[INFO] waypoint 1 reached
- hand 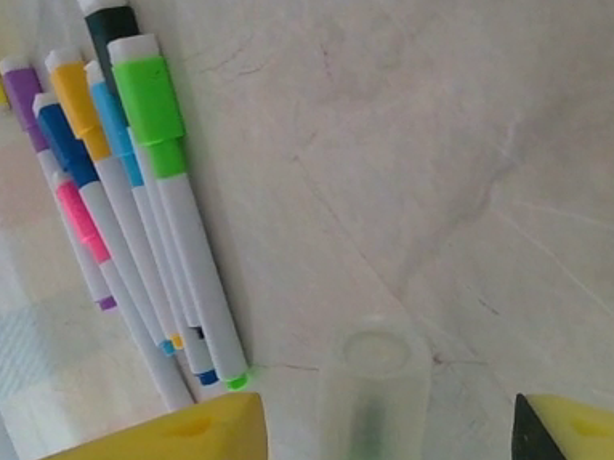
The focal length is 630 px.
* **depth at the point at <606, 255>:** 9.9 centimeters
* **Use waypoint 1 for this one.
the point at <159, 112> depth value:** 18.5 centimeters
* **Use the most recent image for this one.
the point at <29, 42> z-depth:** 26.9 centimeters
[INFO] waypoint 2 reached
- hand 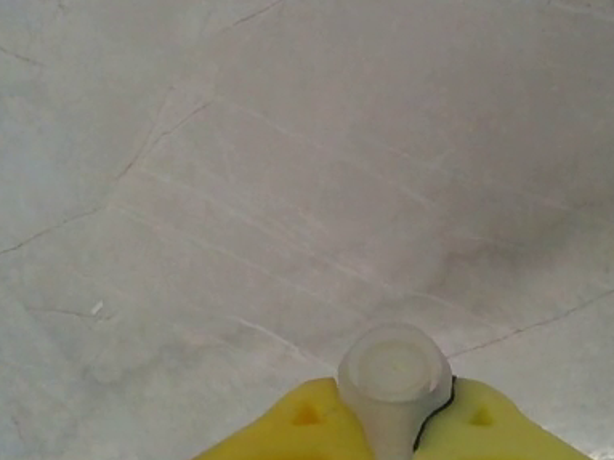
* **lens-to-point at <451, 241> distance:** 11.6 centimeters
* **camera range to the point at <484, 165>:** 10.9 centimeters
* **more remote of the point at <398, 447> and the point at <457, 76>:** The point at <457, 76>
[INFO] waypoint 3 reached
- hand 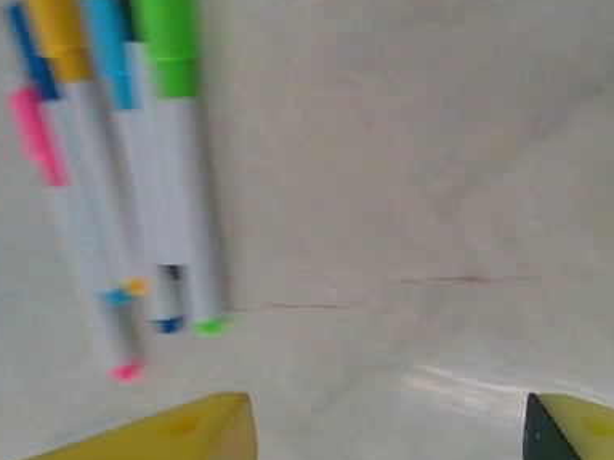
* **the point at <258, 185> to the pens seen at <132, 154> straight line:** 4.6 centimeters
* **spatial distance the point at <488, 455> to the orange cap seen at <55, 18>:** 18.4 centimeters
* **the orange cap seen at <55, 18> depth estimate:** 20.7 centimeters
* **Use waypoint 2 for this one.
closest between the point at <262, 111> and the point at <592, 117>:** The point at <592, 117>
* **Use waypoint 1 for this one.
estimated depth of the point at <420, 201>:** 12.7 centimeters
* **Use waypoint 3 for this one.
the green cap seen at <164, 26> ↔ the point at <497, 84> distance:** 9.4 centimeters
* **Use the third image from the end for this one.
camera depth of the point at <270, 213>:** 17.2 centimeters
